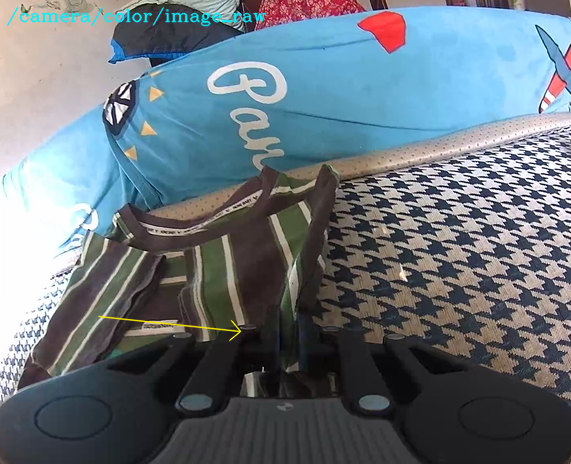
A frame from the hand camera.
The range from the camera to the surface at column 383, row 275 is 207 mm.
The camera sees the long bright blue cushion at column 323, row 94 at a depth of 305 mm.
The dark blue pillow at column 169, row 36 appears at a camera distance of 914 mm.
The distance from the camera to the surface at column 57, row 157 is 332 mm.
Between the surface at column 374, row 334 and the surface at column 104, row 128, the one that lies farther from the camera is the surface at column 104, row 128.
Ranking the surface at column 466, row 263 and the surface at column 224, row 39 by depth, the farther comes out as the surface at column 224, row 39.
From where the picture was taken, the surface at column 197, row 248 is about 278 mm away.
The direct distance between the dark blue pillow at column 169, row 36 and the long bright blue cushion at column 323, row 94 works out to 979 mm.
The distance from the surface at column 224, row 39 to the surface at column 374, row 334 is 1162 mm.
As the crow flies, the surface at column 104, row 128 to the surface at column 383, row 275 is 359 mm.
